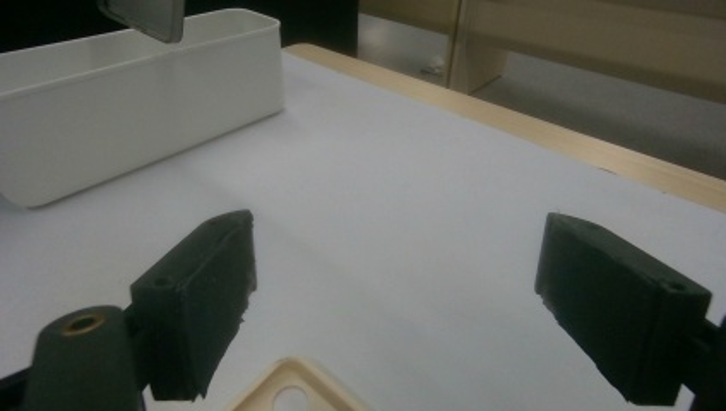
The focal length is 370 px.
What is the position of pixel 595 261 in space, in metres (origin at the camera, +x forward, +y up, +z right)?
(0.077, -0.012, 0.048)

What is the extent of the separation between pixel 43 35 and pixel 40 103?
0.60 metres

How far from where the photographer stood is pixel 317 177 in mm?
335

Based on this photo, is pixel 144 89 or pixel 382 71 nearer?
pixel 144 89

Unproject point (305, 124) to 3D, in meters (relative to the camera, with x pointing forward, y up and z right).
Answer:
(0.406, 0.088, -0.062)

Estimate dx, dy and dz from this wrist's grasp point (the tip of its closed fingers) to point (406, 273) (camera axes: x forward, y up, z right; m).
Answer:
(0.140, -0.040, 0.021)

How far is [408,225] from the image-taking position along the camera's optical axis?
28.8 cm

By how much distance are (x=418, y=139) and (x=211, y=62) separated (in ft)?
0.69

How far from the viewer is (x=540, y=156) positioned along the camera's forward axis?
35.9 cm

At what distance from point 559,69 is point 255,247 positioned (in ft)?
8.41

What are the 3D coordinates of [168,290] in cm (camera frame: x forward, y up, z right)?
(6.2, -1.4, -3.2)

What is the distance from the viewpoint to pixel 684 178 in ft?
1.19

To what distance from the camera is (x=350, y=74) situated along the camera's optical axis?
1.873 feet

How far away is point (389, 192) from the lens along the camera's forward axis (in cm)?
31.8

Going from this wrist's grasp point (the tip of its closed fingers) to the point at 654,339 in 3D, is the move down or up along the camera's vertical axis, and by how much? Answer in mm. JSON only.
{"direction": "down", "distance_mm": 17}

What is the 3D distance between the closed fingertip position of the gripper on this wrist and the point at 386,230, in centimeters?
17.2

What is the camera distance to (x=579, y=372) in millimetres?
200

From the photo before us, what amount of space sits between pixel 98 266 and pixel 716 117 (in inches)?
98.41

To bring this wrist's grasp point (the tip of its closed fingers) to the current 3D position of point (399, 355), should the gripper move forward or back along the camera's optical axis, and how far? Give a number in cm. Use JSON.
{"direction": "forward", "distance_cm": 9.6}

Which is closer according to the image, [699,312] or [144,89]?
[699,312]

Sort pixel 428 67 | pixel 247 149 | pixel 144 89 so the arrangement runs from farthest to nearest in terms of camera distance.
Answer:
pixel 428 67
pixel 247 149
pixel 144 89

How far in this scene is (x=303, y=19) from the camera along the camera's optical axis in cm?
115.0

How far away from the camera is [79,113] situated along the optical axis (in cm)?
28.5

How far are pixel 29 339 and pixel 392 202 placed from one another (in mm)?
251

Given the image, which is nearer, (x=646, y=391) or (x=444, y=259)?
(x=646, y=391)

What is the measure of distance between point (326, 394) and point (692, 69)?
1628 millimetres

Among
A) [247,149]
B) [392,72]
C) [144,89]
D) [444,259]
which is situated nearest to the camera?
[444,259]
